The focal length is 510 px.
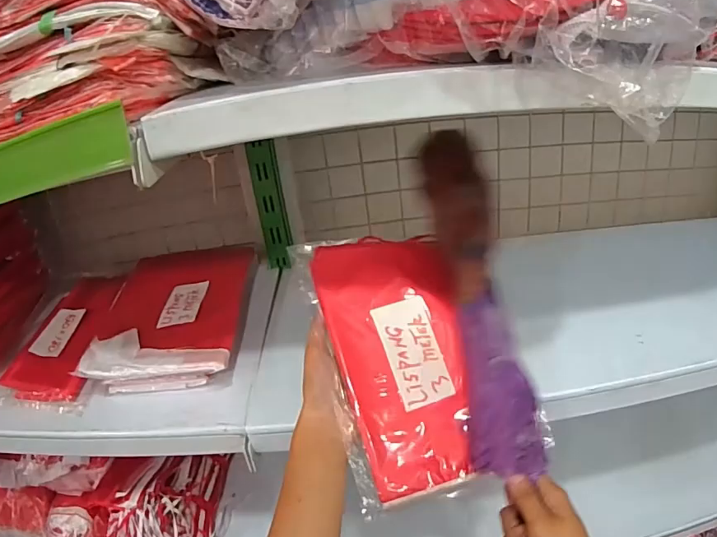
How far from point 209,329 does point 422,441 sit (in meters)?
0.27

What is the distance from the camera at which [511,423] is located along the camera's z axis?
15.45 inches

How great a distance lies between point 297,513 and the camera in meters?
0.37

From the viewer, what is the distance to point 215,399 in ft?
1.70

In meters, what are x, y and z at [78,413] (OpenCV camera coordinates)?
(-0.331, 0.165, 0.509)

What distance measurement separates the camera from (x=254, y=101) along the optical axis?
30.8cm

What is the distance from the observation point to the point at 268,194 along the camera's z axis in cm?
70.9

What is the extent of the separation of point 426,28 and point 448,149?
0.694 feet

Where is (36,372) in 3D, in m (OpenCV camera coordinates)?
(-0.428, 0.133, 0.559)

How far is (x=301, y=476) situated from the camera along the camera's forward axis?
0.40 m

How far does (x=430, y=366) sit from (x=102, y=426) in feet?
1.19

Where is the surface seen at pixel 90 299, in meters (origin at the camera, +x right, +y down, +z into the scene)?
(-0.399, 0.045, 0.674)

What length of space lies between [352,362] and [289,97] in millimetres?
242

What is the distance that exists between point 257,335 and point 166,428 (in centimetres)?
17.1

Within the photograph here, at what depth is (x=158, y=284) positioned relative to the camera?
2.165 ft

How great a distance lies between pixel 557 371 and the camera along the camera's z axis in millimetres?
484

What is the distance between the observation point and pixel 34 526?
677 mm
